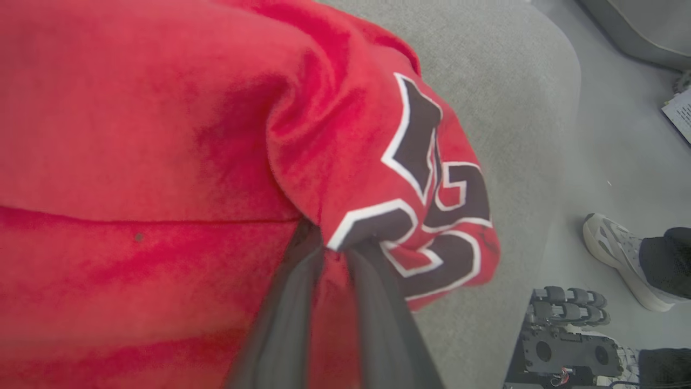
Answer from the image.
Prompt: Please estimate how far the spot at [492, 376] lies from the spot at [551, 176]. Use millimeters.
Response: approx. 167 millimeters

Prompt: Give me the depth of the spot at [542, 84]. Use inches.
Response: approx. 10.2 inches

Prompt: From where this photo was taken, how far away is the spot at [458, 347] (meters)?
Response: approx. 0.133 meters

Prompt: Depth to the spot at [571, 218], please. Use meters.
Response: approx. 0.786 meters

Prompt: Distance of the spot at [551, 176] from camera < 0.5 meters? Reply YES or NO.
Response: YES

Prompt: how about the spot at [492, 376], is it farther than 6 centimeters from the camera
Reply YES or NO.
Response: YES

